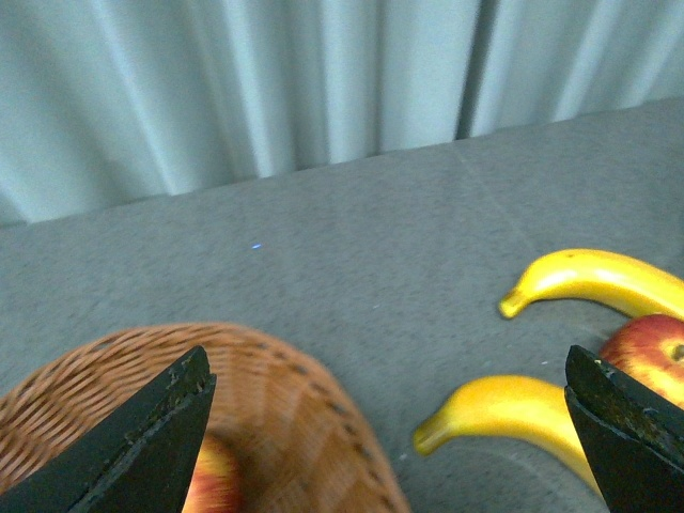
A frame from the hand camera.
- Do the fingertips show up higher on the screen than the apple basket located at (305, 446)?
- Yes.
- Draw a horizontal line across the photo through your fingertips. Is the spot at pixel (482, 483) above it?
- No.
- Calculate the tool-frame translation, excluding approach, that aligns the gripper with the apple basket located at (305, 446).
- Left by 1.2 inches, down by 5.7 inches.
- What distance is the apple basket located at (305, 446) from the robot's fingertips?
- Approx. 6.6 inches.
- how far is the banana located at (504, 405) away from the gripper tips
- Approx. 7.8 inches.
